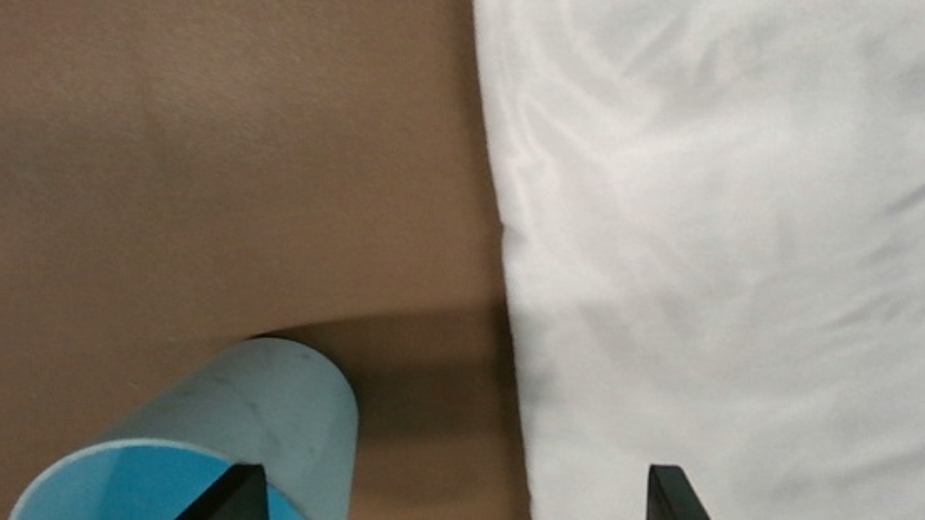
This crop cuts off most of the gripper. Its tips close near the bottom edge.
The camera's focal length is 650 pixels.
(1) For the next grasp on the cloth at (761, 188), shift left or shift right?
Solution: Right.
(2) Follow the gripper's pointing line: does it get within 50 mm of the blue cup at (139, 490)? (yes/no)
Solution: No.
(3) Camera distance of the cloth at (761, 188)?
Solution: 196 mm.
